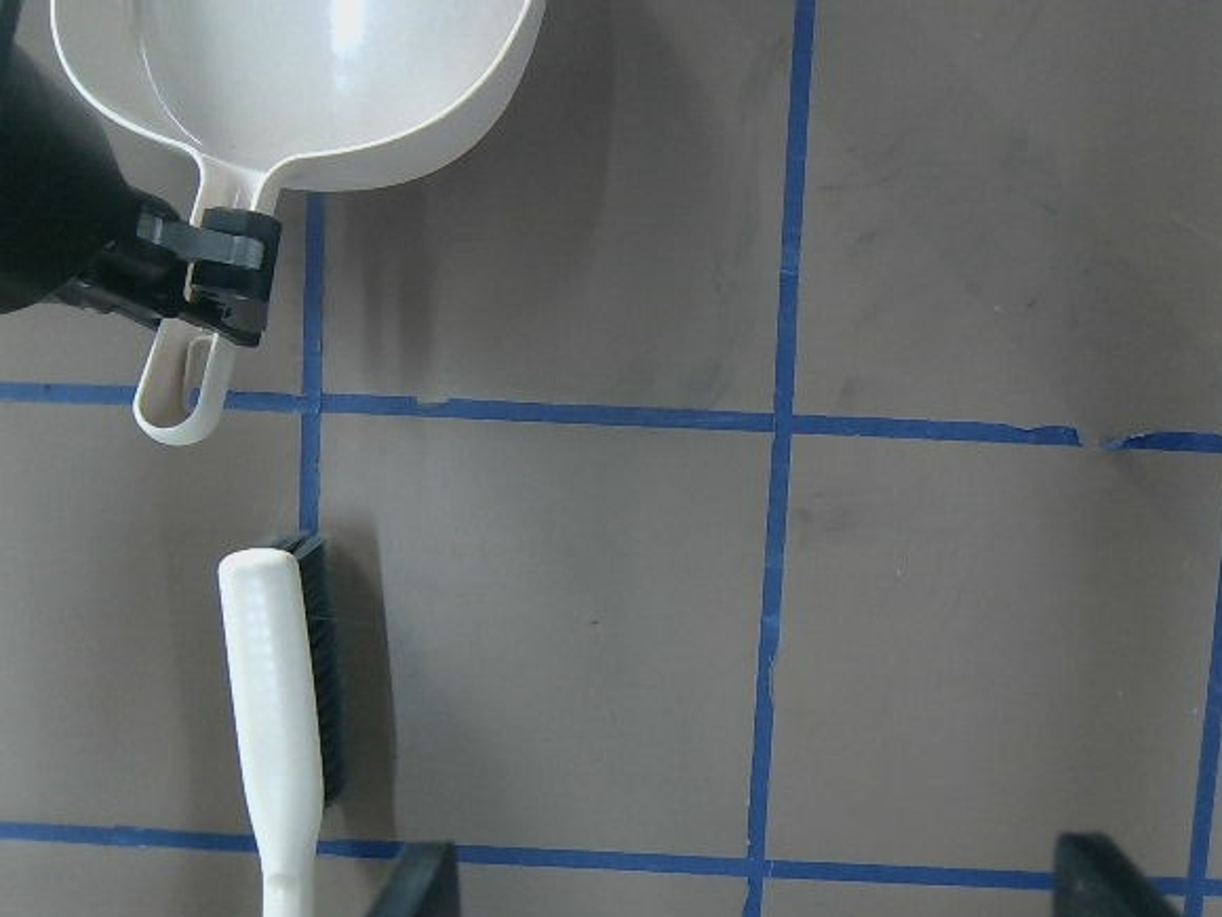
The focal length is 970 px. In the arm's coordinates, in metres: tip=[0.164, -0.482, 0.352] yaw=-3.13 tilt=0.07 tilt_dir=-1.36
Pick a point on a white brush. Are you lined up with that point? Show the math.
White brush: pixel (260, 578)
Going straight down, the gripper lands at: (714, 600)
Gap right in the image ≈ -0.213 m
Gap up in the image ≈ 0.020 m
Image right, in the arm's axes = (cos(yaw), sin(yaw)) = (cos(-3.13), sin(-3.13)) = (-1.000, -0.012)
Image up, in the arm's axes = (-sin(yaw), cos(yaw)) = (0.012, -1.000)
Move = gap right × image right + gap up × image up = -0.213 × (-1.000, -0.012) + 0.020 × (0.012, -1.000) = (0.213, -0.017) m
Goal = tip + move = (0.164, -0.482) + (0.213, -0.017) = (0.377, -0.499) m
Length of the move = √(0.213² + (-0.017)²) = 0.214 m
Lined up (within 0.02 m)? 0.214 ≥ 0.02, so no
